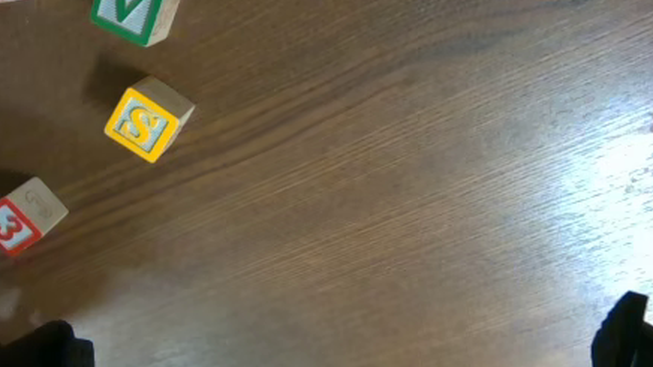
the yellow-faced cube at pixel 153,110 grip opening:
3.2cm
